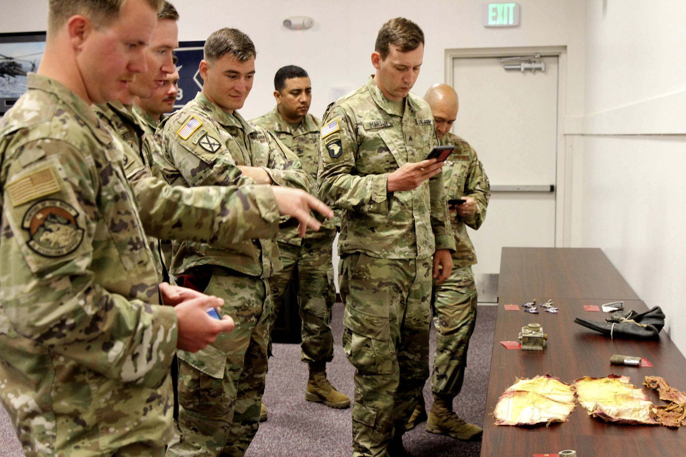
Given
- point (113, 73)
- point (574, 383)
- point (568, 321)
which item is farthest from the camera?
point (568, 321)

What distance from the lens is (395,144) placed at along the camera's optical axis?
2354 millimetres

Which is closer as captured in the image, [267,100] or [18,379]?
[18,379]

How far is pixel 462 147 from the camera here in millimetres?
3219

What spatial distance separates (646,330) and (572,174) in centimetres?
348

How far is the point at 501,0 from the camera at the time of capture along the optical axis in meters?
5.09

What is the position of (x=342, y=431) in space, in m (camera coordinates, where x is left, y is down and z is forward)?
(0.00, 1.00, 3.00)

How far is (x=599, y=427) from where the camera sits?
1.37 m

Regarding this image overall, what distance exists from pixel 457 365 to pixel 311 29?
3.57m

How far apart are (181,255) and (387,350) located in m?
0.85

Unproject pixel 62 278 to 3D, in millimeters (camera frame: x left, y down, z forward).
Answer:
(420, 74, 910)

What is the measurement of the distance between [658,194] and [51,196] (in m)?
2.20

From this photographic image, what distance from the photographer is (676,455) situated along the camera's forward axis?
123cm

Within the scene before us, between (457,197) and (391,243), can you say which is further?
(457,197)

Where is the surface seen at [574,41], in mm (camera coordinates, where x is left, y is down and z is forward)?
(-1924, -1553, 5055)

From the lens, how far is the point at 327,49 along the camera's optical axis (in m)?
5.41

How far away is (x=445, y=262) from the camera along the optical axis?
2.57 meters

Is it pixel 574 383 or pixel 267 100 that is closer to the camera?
pixel 574 383

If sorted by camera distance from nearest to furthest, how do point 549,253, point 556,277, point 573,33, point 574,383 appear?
point 574,383, point 556,277, point 549,253, point 573,33

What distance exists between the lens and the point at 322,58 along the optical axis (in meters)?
5.42

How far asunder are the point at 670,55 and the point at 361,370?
163 cm

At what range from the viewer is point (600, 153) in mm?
4051

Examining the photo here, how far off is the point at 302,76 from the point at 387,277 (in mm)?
1960
